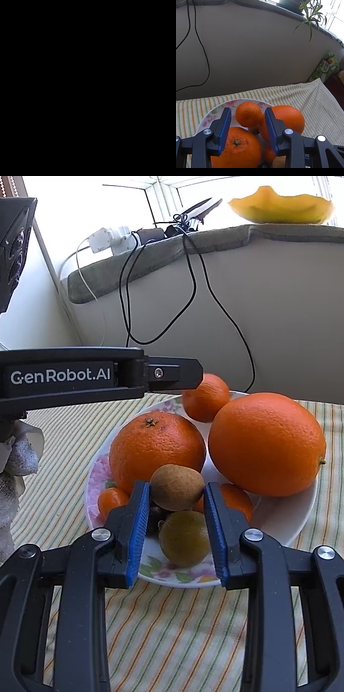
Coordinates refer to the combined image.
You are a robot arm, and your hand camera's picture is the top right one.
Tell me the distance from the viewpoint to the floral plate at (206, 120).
approx. 15.2 cm
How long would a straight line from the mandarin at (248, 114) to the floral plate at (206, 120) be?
approx. 7.6 cm
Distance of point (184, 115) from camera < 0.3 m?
yes
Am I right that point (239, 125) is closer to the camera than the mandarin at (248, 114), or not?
no
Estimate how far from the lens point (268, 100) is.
approx. 26.4 cm
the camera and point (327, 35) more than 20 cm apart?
yes
